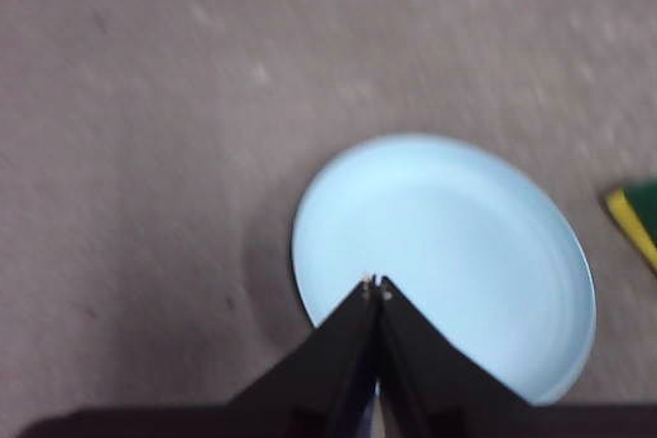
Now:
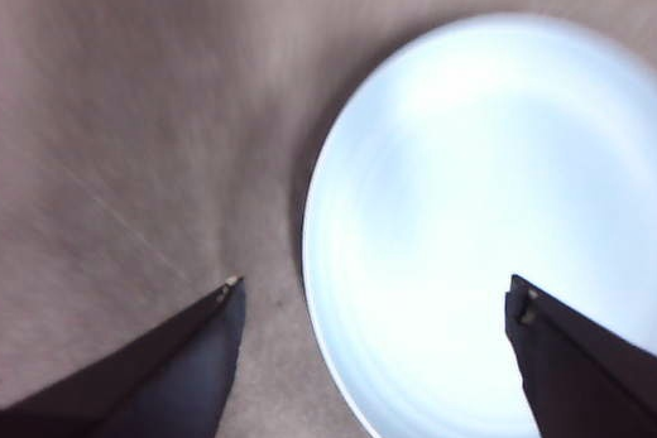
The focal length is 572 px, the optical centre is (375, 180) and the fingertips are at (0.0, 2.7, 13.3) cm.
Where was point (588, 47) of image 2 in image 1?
[481, 157]
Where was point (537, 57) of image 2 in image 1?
[449, 163]
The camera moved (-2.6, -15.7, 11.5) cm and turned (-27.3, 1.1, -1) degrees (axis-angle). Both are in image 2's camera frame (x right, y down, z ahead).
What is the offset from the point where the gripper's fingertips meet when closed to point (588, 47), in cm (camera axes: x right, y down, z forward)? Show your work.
Same point in image 1: (481, 157)
Lens distortion: small
Without the rotation = (481, 157) rotated by (27.3, -1.1, 1) degrees = (487, -142)
Disparity in y = -142 - 47 = -189 px
Pixels from centre = -142 - 180 = -322 px
Depth = (focal length * move down - pixels from centre * move ahead) / disparity = (572 * (-15.7) - (-322) * 11.5) / (-189) = (-8980.4 - (-3703)) / (-189) = -5277.4 / (-189) = 27.9 cm
Right of the camera = (x - centre x) * depth / focal length = (588 - 375) * 27.9 / 572 = 10.4 cm
Down from the camera = (y - centre y) * depth / focal length = (47 - 180) * 27.9 / 572 = -6.5 cm
From the fingertips = (right, down, depth) - fingertips = (10.4, -6.5, 27.9) - (0.0, 2.7, 13.3) = (10.4, -9.2, 14.6) cm
Between the fingers? no
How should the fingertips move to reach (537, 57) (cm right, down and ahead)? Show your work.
Same point in image 1: (449, 163)
Lens distortion: small
Without the rotation = (449, 163) rotated by (27.3, -1.1, 1) degrees = (450, -135)
Disparity in y = -135 - 57 = -192 px
Pixels from centre = -135 - 180 = -315 px
Depth = (focal length * move down - pixels from centre * move ahead) / disparity = (572 * (-15.7) - (-315) * 11.5) / (-192) = (-8980.4 - (-3622.5)) / (-192) = -5357.9 / (-192) = 27.9 cm
Right of the camera = (x - centre x) * depth / focal length = (537 - 375) * 27.9 / 572 = 7.9 cm
Down from the camera = (y - centre y) * depth / focal length = (57 - 180) * 27.9 / 572 = -6.0 cm
From the fingertips = (right, down, depth) - fingertips = (7.9, -6.0, 27.9) - (0.0, 2.7, 13.3) = (7.9, -8.7, 14.6) cm
Between the fingers? no
